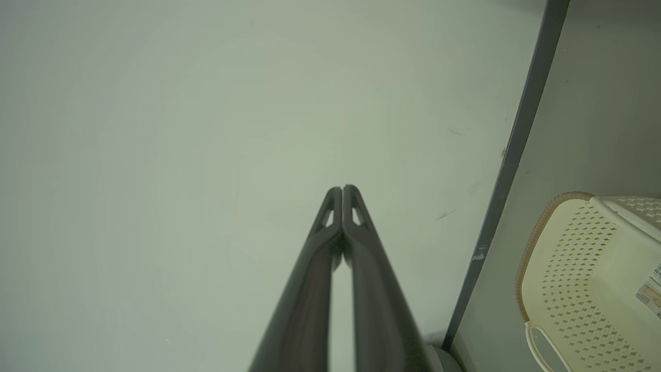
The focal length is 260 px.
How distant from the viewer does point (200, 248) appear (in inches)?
22.55

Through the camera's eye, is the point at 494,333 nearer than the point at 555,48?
No

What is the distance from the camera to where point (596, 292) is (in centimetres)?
40.2

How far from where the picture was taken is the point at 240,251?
0.598m

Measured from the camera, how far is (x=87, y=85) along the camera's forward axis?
1.293 ft

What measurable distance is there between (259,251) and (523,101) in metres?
0.677

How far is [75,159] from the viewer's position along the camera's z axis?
444mm

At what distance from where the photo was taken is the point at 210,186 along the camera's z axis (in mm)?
515

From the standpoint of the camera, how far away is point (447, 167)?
592 mm

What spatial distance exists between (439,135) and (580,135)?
0.233m

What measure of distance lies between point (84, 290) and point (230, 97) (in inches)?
23.36

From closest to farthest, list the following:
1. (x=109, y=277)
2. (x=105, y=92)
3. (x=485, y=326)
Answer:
(x=105, y=92)
(x=109, y=277)
(x=485, y=326)

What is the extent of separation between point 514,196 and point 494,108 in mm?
210

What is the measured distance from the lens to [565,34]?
1.378 ft

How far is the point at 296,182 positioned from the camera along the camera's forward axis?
541 mm

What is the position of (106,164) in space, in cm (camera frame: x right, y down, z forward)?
(-42.0, -3.4, 45.9)

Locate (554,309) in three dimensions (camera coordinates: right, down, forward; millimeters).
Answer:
(400, 227, 437)

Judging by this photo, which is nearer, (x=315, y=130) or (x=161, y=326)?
(x=315, y=130)

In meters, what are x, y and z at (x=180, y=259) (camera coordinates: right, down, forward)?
(-0.348, 0.176, 0.579)

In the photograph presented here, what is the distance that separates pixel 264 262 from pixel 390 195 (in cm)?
35.0

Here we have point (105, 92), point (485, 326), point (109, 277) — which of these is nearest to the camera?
point (105, 92)

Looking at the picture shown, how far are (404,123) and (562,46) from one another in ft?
0.980

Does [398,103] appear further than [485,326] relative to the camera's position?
No
